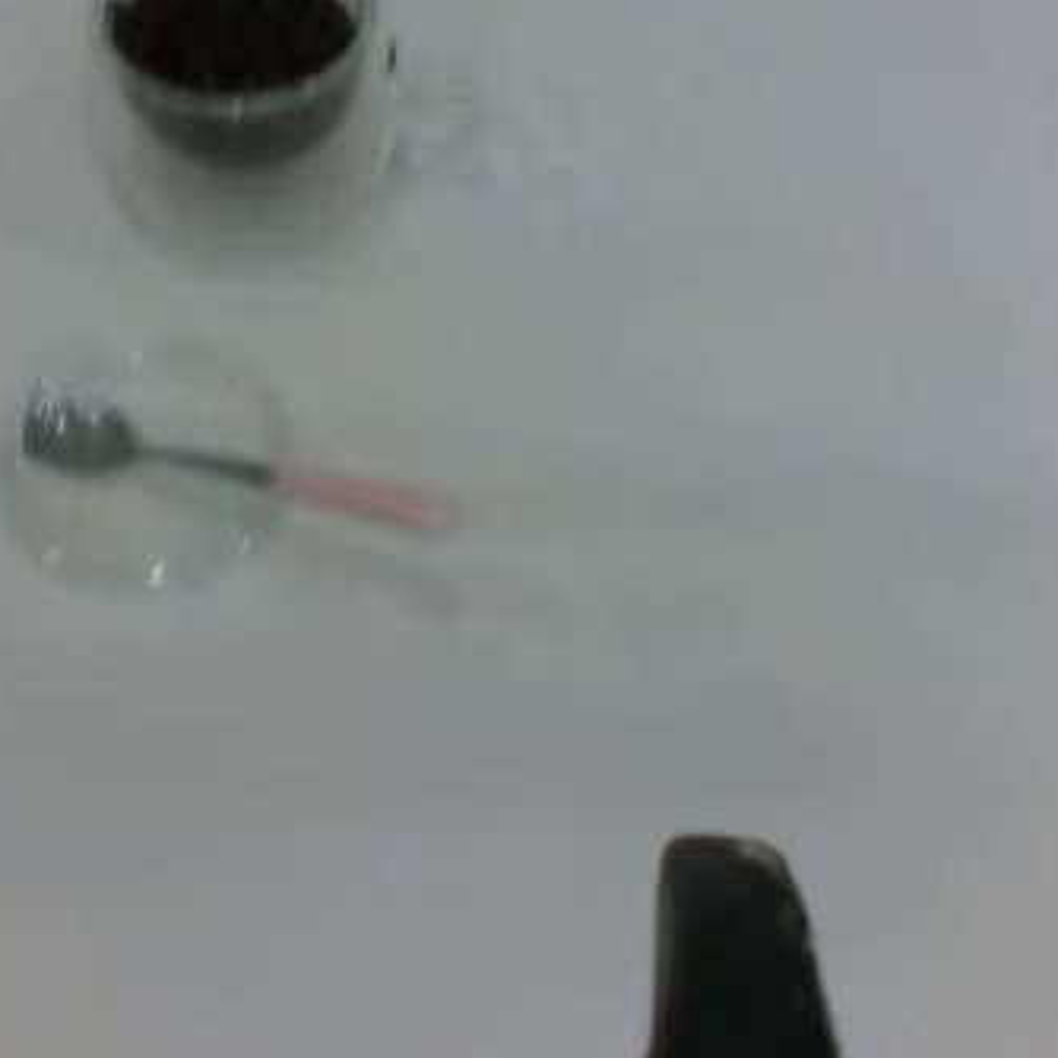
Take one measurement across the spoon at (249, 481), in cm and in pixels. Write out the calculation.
Real size ≈ 12.7 cm
Endpoints: (22, 416), (433, 535)
Size in pixels = sqrt((433 - 22)^2 + (535 - 416)^2) = 428 px
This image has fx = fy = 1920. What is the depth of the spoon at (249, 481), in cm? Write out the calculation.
Depth = focal length * real size / size in pixels = 1920 * 12.7 / 428 = 57.0 cm
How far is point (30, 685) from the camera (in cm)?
52.6
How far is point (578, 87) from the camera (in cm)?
64.5
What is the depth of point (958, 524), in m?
0.558
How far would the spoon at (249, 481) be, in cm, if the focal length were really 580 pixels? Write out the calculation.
Depth = focal length * real size / size in pixels = 580 * 12.7 / 428 = 17.2 cm
